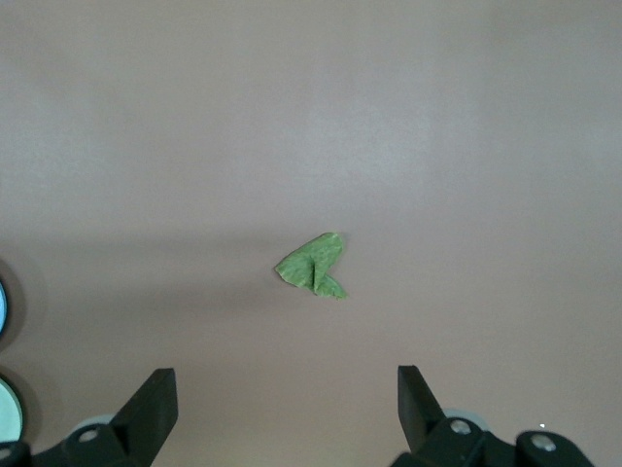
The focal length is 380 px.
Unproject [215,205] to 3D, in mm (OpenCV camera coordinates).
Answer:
(-160, -48, 613)

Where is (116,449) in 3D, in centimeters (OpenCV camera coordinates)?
(-5.2, 5.6, 9.8)

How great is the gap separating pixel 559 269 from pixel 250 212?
1.760 feet

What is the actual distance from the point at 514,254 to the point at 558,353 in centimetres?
20.3

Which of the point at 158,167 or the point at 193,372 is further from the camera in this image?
the point at 193,372

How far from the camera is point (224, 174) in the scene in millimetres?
606

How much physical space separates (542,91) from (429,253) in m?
0.318

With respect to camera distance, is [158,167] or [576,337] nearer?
[158,167]

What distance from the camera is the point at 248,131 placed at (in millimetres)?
599

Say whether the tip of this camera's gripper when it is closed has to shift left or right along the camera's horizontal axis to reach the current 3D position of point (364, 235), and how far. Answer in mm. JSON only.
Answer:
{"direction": "right", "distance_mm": 96}

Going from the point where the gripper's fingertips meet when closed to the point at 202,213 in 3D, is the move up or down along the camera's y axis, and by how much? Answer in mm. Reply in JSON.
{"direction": "up", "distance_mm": 95}

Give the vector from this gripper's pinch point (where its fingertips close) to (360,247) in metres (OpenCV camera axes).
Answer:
(0.089, -0.039, 0.465)

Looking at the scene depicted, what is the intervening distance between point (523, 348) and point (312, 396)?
382 mm

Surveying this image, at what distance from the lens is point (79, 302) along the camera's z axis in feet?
2.053

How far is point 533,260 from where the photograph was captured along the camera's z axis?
0.640m

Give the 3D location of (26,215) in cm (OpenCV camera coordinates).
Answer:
(-46.5, -3.2, 60.4)

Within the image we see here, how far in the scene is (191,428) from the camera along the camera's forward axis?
2.172 feet

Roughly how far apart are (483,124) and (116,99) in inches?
23.12

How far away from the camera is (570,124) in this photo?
0.611 metres

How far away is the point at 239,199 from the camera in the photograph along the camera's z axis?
2.009ft

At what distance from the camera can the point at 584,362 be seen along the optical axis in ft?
2.187

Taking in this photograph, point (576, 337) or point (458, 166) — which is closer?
point (458, 166)

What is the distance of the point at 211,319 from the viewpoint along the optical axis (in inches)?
25.09

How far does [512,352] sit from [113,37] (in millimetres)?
841

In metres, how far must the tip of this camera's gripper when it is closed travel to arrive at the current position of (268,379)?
0.532
